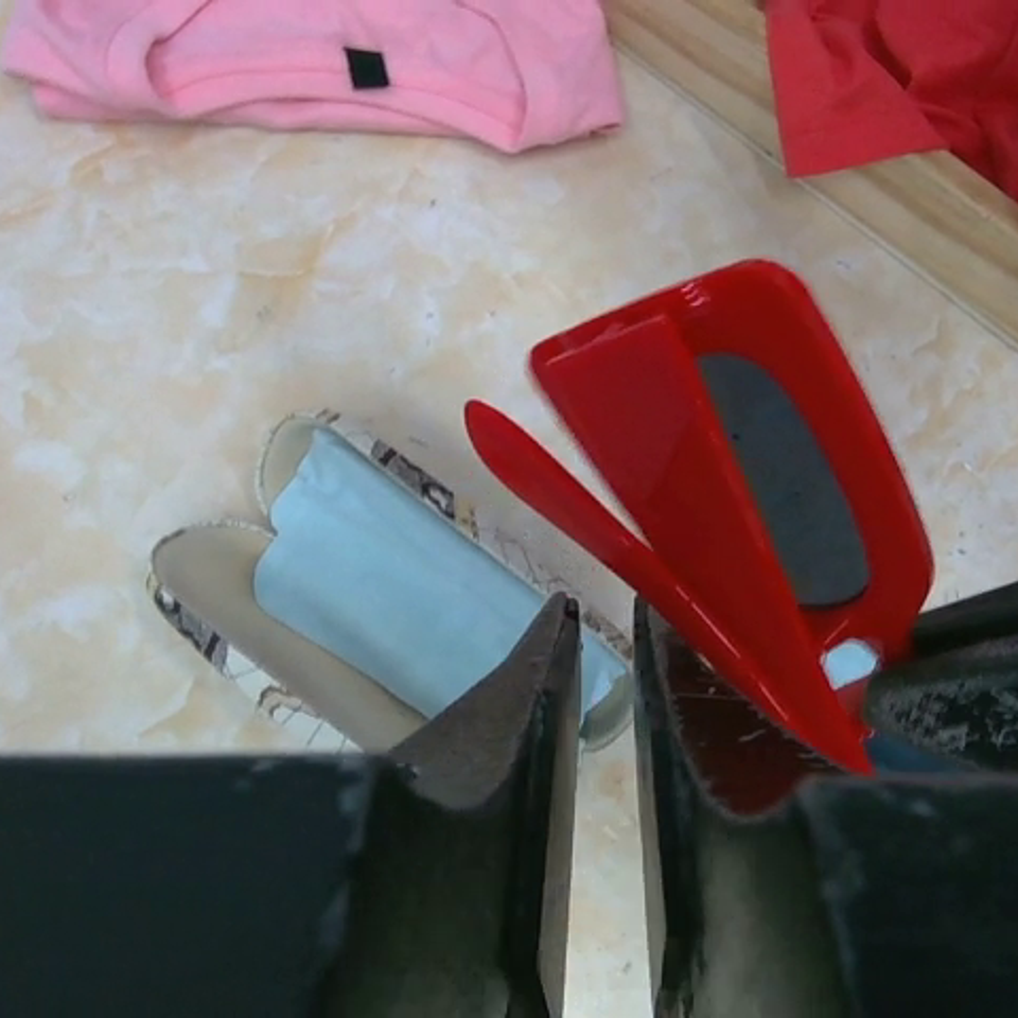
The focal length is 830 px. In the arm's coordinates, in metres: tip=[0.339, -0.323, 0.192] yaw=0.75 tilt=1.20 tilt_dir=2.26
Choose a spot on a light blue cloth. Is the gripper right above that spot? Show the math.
Light blue cloth: pixel (367, 573)
Spot straight below the gripper: (607, 617)
Offset right in the picture ~ -0.069 m
Offset up in the picture ~ 0.048 m
Picture right, in the arm's axes = (cos(yaw), sin(yaw)) = (cos(0.75), sin(0.75)) = (0.732, 0.682)
Picture up, in the arm's axes = (-sin(yaw), cos(yaw)) = (-0.682, 0.732)
Move = offset right * picture right + offset up * picture up = -0.069 * (0.732, 0.682) + 0.048 * (-0.682, 0.732) = (-0.083, -0.012) m
New position = tip + move = (0.339, -0.323) + (-0.083, -0.012) = (0.256, -0.335) m
Distance to move = sqrt((-0.083)**2 + (-0.012)**2) = 0.084 m
Lined up (within 0.02 m)? 0.084 >= 0.02, so no
